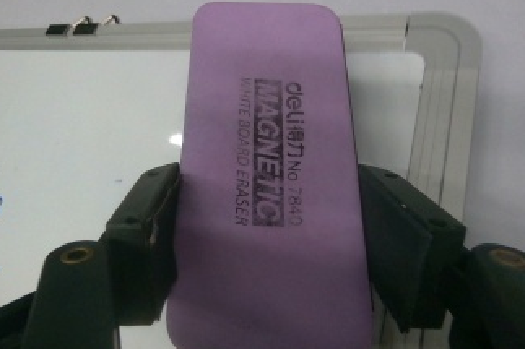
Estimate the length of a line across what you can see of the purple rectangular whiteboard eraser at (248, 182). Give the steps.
Physical size ~ 4.4 cm
Opposite edges: (182, 182), (356, 182)
Apparent size = 356 - 182 = 174 px
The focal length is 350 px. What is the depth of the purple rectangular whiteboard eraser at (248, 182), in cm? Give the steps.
Distance = focal length * physical size / apparent size = 350 * 4.4 / 174 = 8.9 cm
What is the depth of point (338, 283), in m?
0.081
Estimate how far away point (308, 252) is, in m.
0.083
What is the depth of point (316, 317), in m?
0.079
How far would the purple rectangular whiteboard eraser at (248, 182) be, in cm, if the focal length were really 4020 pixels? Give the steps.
Distance = focal length * physical size / apparent size = 4020 * 4.4 / 174 = 101.7 cm
